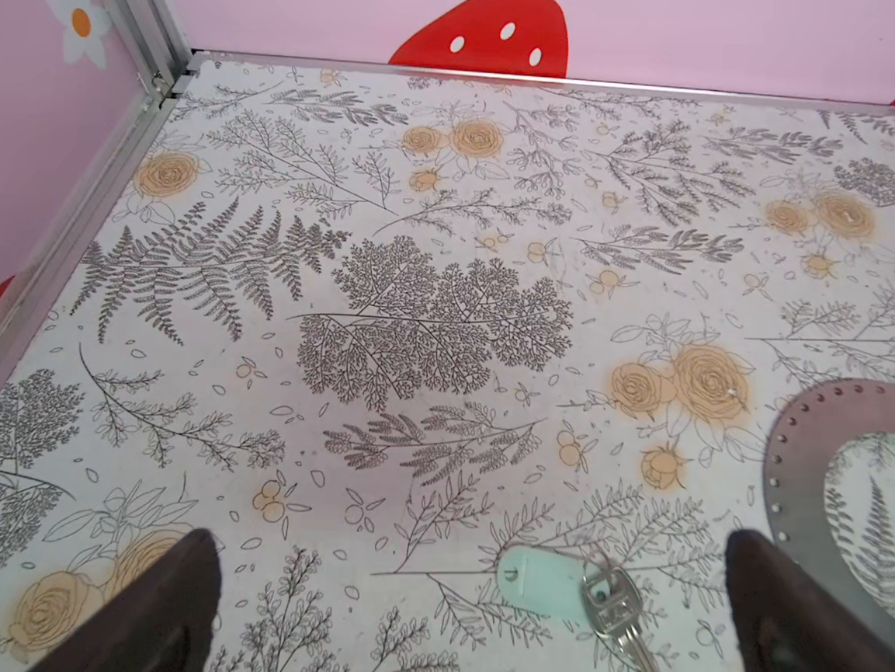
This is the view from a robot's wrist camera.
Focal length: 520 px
<question>Is the mint tag at column 532, row 577 on the gripper's right or left side?</question>
<answer>It's right for the mint tag at column 532, row 577.</answer>
<question>For the fingers to point straight at the keys at column 612, row 611, how much horizontal and vertical travel is needed?</question>
<answer>The move is 5.9 cm to the right and 13.5 cm down.</answer>
<question>how far is the mint tag at column 532, row 577 off the gripper line vertically in the hand cam</question>
<answer>Moving 13.0 cm down aligns it.</answer>
<question>Determine if the end effector, advanced 4.2 cm along its pointing direction, would still be short of the mint tag at column 532, row 577. True or false?</question>
<answer>true</answer>
<question>In the direction the fingers point, how far is the keys at column 612, row 611 ahead of the jaws?</question>
<answer>Around 7.3 cm forward.</answer>
